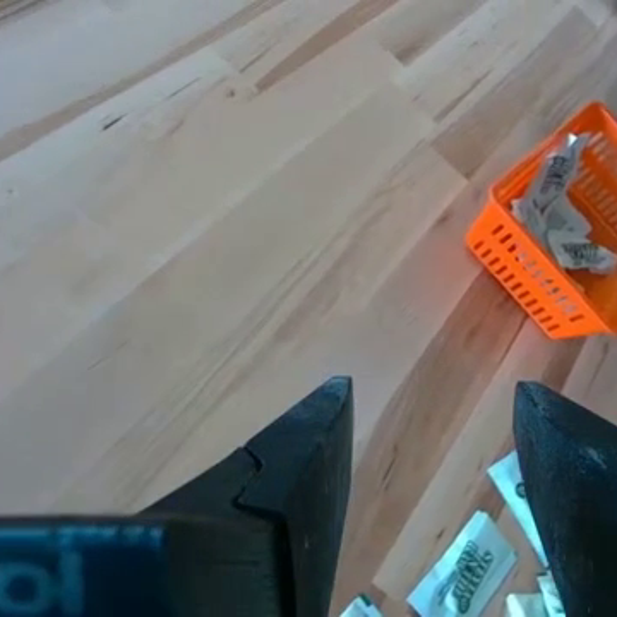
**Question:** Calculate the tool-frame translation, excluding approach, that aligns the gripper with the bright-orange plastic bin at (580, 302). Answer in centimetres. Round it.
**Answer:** right 10 cm and down 5 cm

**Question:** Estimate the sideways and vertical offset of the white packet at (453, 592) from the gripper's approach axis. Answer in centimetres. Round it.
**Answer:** right 2 cm and down 17 cm

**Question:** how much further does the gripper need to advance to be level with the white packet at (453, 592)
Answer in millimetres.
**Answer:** 118 mm

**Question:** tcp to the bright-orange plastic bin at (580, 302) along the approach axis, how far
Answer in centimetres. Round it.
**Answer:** 21 cm

